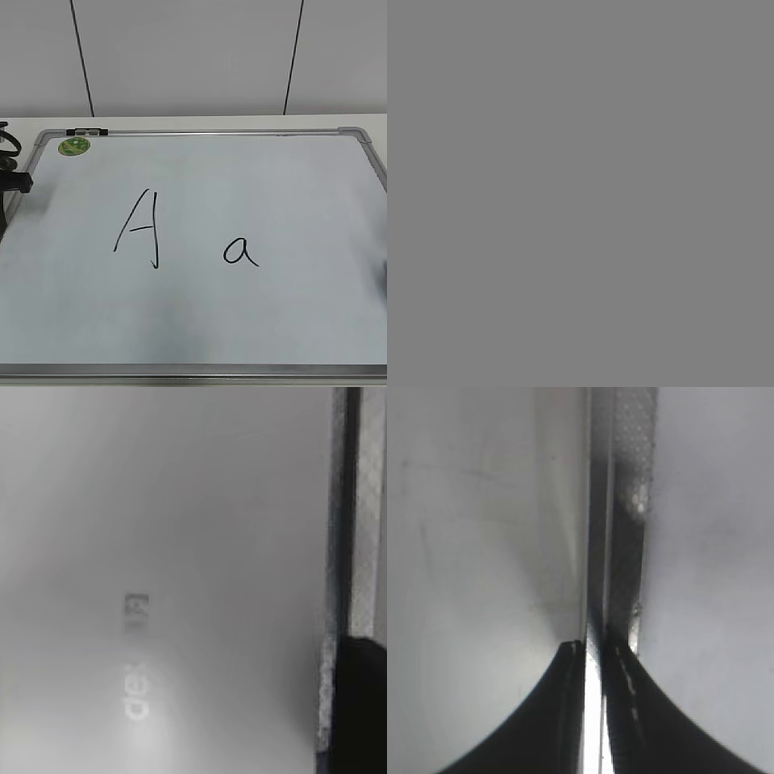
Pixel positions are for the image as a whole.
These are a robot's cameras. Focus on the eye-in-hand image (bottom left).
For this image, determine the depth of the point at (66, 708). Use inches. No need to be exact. 5 inches
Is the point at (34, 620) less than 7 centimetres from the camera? no
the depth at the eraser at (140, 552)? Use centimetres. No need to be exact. 12 centimetres
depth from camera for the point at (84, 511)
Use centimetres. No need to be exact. 12 centimetres
